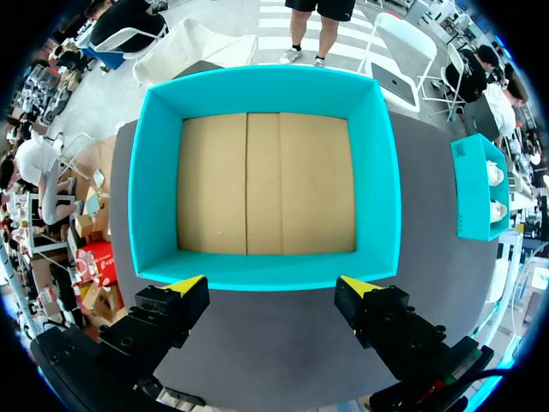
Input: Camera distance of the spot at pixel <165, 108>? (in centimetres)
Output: The spot at pixel <165, 108> sits about 25.7 centimetres away.
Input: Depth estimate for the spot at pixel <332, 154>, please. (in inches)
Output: It's roughly 13.1 inches from the lens.
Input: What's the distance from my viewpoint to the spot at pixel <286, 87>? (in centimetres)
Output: It's roughly 24.9 centimetres from the lens.
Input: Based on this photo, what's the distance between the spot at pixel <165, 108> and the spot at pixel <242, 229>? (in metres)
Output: Close to 0.278 metres.
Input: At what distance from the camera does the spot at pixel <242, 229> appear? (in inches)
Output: Its depth is about 13.0 inches.
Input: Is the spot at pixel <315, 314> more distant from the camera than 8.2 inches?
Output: Yes.
